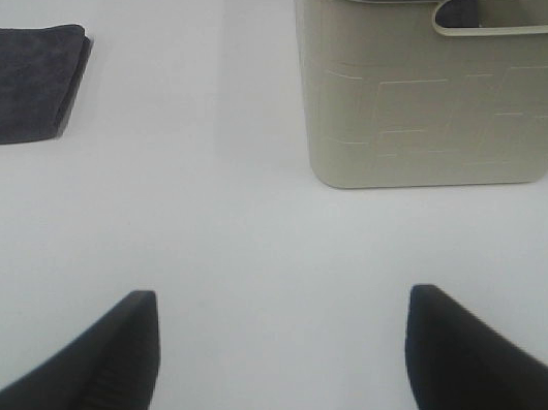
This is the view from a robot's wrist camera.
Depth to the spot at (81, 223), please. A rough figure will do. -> 44 cm.
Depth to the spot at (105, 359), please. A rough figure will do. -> 9 cm.
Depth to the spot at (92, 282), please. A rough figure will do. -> 41 cm.
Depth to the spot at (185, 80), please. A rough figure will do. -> 56 cm.
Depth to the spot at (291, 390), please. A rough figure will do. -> 36 cm.
